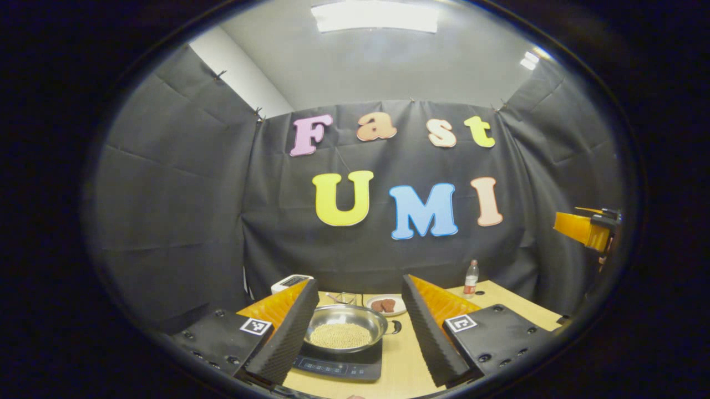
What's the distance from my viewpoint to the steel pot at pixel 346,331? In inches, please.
The z-distance from the camera to the steel pot at pixel 346,331 is 17.1 inches.
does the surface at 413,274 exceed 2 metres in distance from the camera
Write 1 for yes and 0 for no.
0
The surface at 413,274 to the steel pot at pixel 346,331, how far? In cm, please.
The distance separating the surface at 413,274 and the steel pot at pixel 346,331 is roughly 51.7 centimetres.
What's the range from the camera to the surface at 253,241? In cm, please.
In this image, the depth of the surface at 253,241 is roughly 96.1 centimetres.
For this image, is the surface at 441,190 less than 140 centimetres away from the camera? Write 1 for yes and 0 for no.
1
